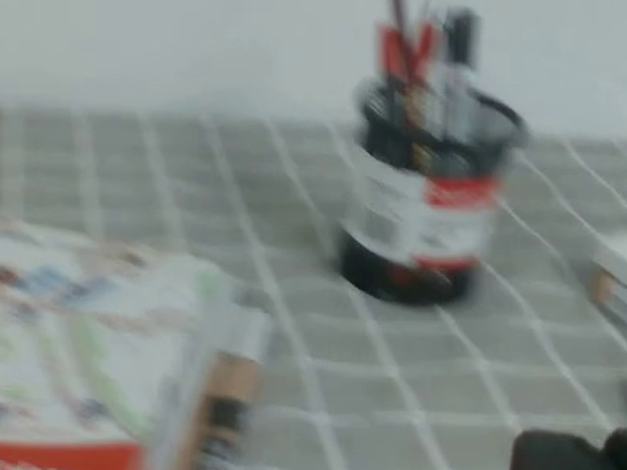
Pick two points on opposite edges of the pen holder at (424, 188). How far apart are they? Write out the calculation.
Actual span ≈ 8.0 cm
Edges: (352, 185), (495, 207)
Span in the image = √((495 - 352)² + (207 - 185)²) = 145 px
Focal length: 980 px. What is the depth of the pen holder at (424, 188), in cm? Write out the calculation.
Depth = focal length × actual span / span in the image = 980 × 8.0 / 145 = 54.1 cm
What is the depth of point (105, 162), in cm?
68.6
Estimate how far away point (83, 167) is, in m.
0.677
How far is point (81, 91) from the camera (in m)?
0.750
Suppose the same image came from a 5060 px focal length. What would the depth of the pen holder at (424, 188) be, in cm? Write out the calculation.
Depth = focal length × actual span / span in the image = 5060 × 8.0 / 145 = 279.2 cm
